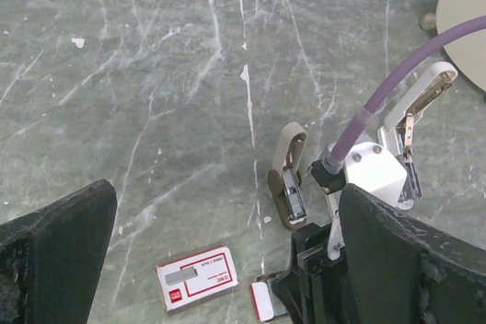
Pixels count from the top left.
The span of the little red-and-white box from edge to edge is 1.5 inches.
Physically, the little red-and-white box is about 2.6 inches in length.
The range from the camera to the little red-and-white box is 13.8 inches.
